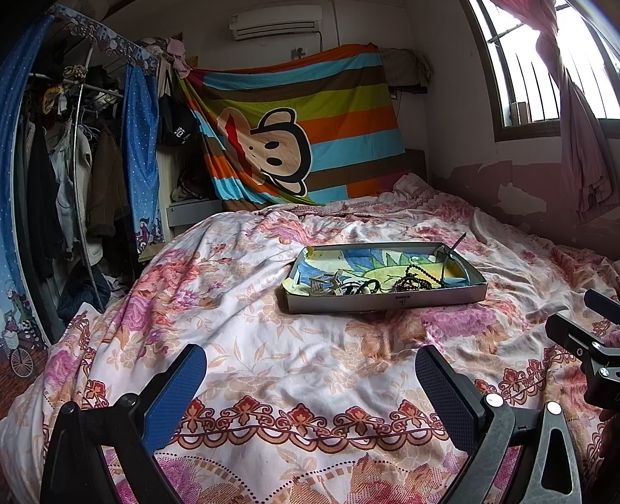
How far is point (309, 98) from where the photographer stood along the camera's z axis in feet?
5.273

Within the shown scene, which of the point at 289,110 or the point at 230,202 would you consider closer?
the point at 230,202

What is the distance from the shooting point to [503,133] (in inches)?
37.63

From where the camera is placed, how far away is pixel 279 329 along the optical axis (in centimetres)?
33.9

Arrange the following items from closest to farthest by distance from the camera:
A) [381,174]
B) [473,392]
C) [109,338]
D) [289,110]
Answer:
[473,392], [109,338], [289,110], [381,174]

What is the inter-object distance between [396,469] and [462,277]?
1.364 ft

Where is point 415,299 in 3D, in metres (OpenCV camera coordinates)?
(0.166, 0.071, 0.364)

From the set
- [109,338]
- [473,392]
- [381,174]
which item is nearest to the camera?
[473,392]

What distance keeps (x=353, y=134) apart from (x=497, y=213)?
1153mm

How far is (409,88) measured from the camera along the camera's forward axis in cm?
172.1

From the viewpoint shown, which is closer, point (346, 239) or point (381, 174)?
point (346, 239)

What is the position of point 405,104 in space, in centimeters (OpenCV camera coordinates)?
(81.1, -129.9, 178.9)

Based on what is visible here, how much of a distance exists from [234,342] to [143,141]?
125.3cm

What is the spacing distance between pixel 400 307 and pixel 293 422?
0.261 meters

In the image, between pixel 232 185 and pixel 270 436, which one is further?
pixel 232 185

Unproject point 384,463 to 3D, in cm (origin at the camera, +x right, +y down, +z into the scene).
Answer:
(5.7, 15.8, 13.4)

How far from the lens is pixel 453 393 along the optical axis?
65mm

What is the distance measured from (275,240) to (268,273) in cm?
17.9

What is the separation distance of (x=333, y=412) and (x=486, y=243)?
875 millimetres

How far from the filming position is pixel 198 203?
141.6cm

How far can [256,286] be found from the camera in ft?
1.417

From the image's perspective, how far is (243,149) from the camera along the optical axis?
1592mm

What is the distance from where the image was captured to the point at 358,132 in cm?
173.3
